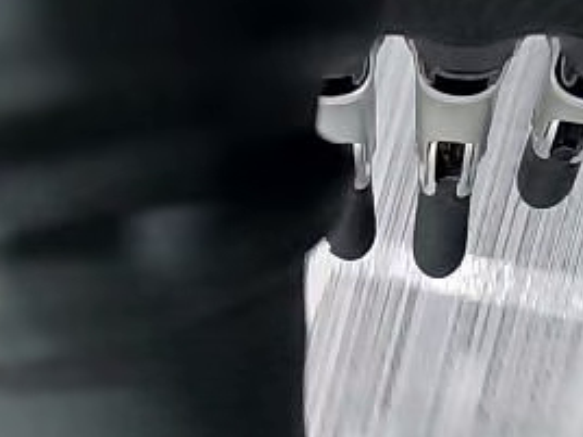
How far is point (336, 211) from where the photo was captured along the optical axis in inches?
2.46

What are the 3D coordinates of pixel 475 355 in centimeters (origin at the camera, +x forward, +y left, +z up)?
(57.0, -16.6, -12.4)

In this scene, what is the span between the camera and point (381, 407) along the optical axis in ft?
2.01

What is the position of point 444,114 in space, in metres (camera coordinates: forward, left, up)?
(0.138, -0.032, 0.022)

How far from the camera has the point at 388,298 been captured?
636 millimetres

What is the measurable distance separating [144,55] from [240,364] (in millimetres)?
25

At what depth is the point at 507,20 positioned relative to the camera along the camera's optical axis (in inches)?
3.41

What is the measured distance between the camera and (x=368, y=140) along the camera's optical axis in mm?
151

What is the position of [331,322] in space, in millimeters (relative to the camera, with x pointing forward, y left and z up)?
(669, -41, -107)

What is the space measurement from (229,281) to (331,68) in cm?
2.2

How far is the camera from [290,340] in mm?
61

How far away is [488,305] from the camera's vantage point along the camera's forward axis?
0.57m

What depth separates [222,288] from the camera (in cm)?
5.3

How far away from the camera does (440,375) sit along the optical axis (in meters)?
0.58

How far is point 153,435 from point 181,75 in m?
0.03

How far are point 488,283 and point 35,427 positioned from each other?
566 mm

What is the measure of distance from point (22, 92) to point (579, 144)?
136 millimetres
